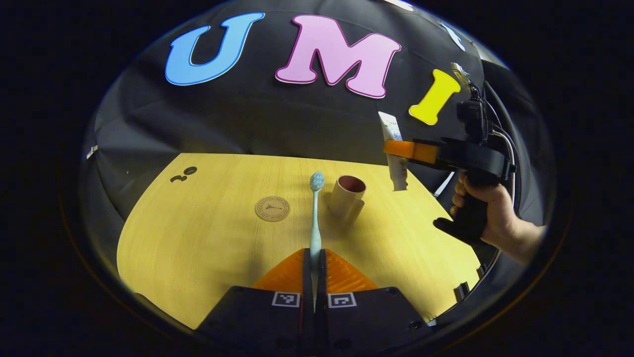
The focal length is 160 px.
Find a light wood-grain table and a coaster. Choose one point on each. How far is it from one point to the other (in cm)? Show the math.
Light wood-grain table: at (198, 248), depth ≈ 23.9 cm
Coaster: at (272, 208), depth ≈ 39.2 cm
Offset in the image plane ≈ 15.9 cm
Depth offset = 39.2 − 23.9 = 15.3 cm
Total distance = √(offset in the image plane² + depth offset²) = √(15.9² + 15.3²) = 22.1 cm
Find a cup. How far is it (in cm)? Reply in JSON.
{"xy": [346, 196], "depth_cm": 35.6}
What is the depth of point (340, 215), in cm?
39.8
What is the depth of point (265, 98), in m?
0.406
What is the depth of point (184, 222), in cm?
27.7
